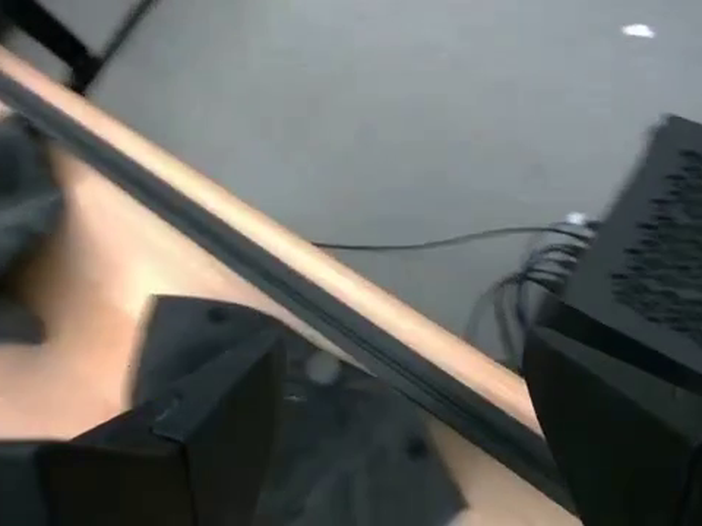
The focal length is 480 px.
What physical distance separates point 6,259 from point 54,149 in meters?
0.106

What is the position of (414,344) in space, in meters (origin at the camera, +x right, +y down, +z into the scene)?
(0.032, 0.041, 0.237)

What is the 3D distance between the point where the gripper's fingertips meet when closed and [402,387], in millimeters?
131

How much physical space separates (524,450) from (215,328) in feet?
0.542

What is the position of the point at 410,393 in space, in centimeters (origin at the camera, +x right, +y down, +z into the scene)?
(2.9, 6.4, 23.0)

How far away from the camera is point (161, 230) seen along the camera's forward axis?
1.022ft

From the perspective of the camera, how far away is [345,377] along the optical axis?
0.798 ft

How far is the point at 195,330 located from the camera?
0.250 meters

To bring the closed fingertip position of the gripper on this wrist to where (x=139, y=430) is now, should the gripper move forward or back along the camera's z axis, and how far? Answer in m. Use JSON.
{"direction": "back", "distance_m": 0.048}

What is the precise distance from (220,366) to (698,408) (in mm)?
74

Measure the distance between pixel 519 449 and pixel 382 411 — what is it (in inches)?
2.63

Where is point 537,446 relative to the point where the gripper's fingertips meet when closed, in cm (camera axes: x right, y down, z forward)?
(7.3, 6.4, 10.0)

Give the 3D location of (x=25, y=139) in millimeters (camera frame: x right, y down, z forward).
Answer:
(-235, -89, 339)

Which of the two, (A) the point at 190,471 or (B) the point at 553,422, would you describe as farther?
(B) the point at 553,422

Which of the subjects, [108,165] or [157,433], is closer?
[157,433]

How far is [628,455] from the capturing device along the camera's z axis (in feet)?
0.227

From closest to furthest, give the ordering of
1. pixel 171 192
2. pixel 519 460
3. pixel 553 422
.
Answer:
1. pixel 553 422
2. pixel 519 460
3. pixel 171 192

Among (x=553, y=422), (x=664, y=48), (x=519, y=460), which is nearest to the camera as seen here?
(x=553, y=422)

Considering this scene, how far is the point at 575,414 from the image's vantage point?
82mm

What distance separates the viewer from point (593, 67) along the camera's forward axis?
1.055 metres

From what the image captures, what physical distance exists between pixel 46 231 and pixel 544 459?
341 mm

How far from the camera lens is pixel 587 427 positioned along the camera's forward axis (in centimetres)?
7.9

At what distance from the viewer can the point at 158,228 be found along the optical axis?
12.31 inches

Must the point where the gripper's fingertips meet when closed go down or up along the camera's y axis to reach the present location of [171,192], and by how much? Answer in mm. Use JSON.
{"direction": "up", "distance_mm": 65}

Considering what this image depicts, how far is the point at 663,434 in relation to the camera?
62mm

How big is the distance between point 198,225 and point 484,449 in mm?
207

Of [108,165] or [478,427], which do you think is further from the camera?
[108,165]
